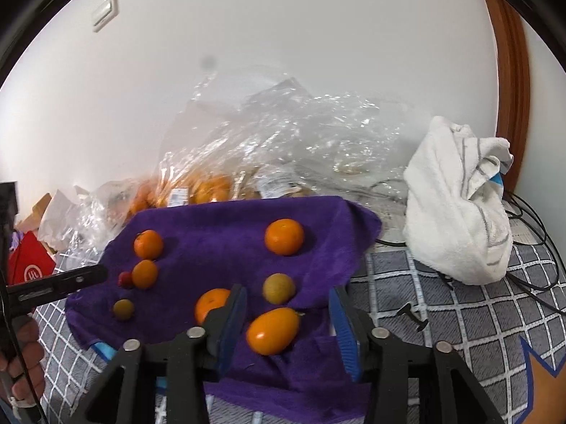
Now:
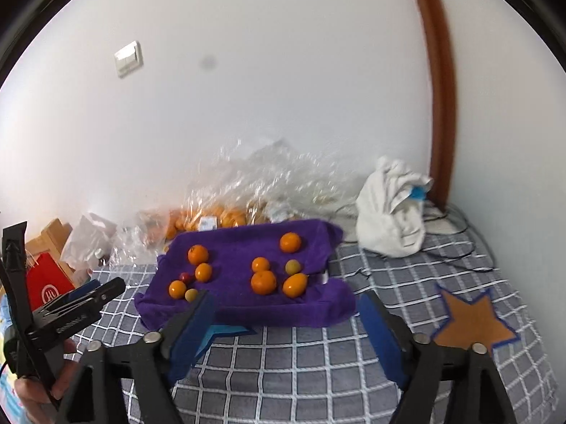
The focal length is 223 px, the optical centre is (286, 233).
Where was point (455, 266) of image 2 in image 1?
[543, 305]
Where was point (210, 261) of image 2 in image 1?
[162, 256]
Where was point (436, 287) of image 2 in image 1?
[524, 348]
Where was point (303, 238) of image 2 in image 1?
[309, 230]
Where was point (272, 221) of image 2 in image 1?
[263, 196]
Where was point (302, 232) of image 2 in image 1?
[308, 219]
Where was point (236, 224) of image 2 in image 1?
[213, 199]
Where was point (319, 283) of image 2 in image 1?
[322, 334]
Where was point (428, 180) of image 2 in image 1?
[511, 155]
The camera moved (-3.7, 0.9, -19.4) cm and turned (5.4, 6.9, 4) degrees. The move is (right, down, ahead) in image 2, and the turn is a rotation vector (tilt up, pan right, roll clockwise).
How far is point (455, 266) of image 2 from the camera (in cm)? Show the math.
In image 1: (543, 305)
Lens distortion: too large to triangulate
Depth by eye: about 32.2 cm
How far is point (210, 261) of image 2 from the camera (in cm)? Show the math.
In image 1: (162, 256)
Lens distortion: too large to triangulate
Depth by eye: about 43.7 cm
